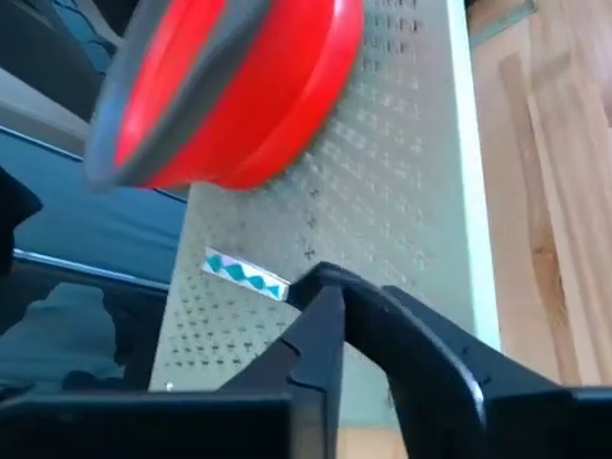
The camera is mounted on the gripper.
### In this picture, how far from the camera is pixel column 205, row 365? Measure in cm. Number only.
19.2

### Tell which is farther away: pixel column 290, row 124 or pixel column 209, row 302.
pixel column 209, row 302

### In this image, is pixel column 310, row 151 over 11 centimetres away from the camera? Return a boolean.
true

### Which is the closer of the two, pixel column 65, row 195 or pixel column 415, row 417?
pixel column 415, row 417

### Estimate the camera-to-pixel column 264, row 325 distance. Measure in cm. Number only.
16.7

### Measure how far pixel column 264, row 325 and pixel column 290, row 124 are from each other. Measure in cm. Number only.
8.4

